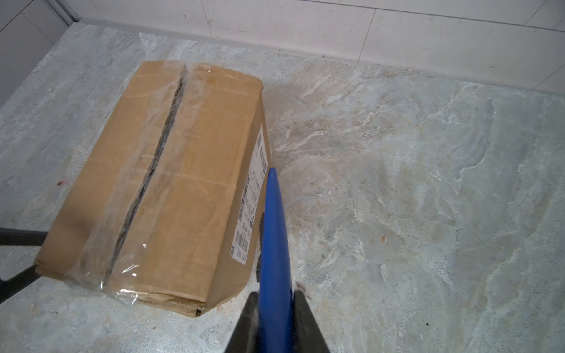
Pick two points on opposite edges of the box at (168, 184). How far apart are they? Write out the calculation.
Physical span ≈ 18.4 cm
Edges: (131, 302), (207, 64)
Span in the image = √((207 − 131)² + (302 − 64)²) = 250 px
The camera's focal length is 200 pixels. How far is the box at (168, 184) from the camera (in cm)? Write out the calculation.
Depth = focal length × physical span ÷ span in the image = 200 × 18.4 ÷ 250 = 14.7 cm
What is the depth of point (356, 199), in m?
0.298
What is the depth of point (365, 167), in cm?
31.4
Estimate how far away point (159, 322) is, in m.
0.262
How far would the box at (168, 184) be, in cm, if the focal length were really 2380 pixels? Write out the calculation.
Depth = focal length × physical span ÷ span in the image = 2380 × 18.4 ÷ 250 = 175.2 cm
